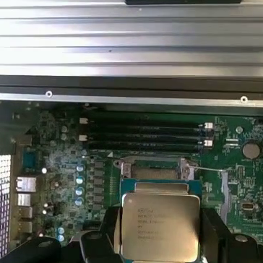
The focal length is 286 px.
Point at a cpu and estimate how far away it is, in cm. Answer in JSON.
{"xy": [160, 227], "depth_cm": 13.8}
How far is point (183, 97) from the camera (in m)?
0.201
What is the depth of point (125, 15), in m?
0.385
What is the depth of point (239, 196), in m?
0.343
